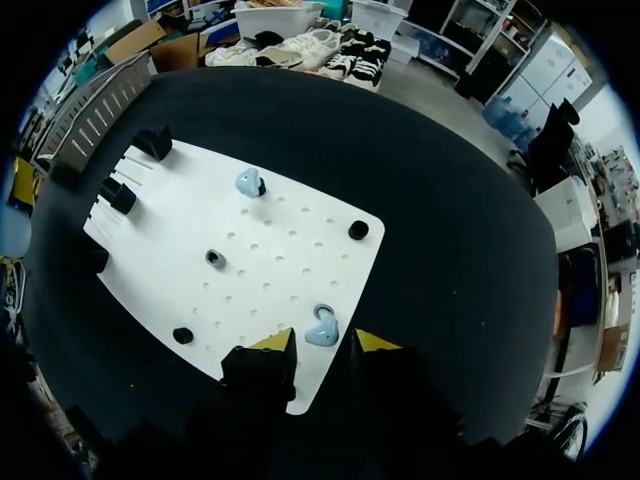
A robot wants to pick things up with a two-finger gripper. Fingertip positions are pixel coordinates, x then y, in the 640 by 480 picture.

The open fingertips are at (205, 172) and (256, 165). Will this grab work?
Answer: No

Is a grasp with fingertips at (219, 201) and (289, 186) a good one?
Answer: Yes

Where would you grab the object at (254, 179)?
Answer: [[230, 199], [278, 196]]

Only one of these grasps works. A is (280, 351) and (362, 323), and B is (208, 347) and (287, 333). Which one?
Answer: A

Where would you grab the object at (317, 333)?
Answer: [[289, 315], [349, 326]]

